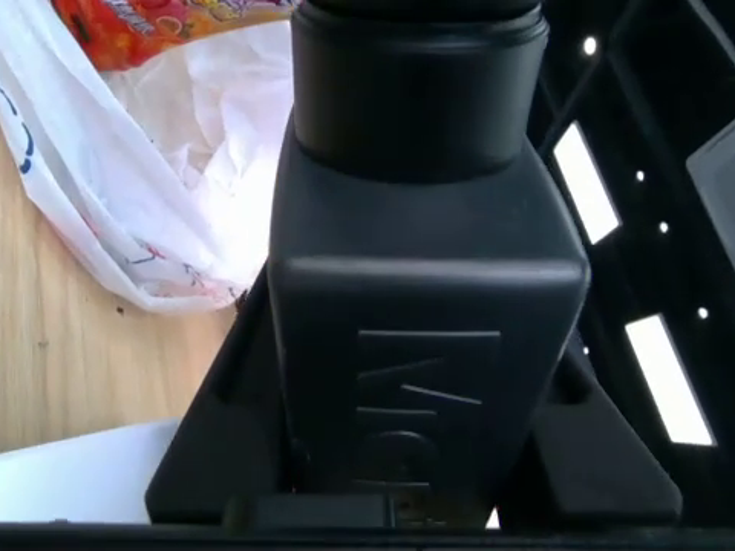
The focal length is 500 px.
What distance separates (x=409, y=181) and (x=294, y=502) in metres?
0.042

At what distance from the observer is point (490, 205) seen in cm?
6.1

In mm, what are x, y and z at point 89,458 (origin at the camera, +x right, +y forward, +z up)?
(-60, 105, -39)

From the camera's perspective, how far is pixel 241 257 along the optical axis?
27.2cm

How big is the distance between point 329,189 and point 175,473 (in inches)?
1.76

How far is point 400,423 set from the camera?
6.8 cm

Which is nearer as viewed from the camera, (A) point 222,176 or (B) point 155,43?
(B) point 155,43

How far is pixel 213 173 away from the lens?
0.379m

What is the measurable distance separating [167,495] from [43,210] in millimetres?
150

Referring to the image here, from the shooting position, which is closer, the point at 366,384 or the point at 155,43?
the point at 366,384

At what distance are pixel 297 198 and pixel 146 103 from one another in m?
0.307

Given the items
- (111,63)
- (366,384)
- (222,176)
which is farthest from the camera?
(222,176)

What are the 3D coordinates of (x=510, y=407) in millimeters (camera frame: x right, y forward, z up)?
(19, 67, -17)

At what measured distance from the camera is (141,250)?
0.211 metres

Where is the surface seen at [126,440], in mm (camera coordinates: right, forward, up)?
(-53, 108, -36)

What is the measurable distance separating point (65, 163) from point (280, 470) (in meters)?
0.154

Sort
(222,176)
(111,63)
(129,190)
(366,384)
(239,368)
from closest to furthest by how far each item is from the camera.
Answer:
(366,384)
(239,368)
(129,190)
(111,63)
(222,176)

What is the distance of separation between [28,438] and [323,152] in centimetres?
13.9

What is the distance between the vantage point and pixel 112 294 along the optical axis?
0.715 ft

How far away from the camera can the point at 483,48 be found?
5.5cm

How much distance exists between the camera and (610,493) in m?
0.068

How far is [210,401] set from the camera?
8.0cm

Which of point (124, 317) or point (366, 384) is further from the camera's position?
point (124, 317)
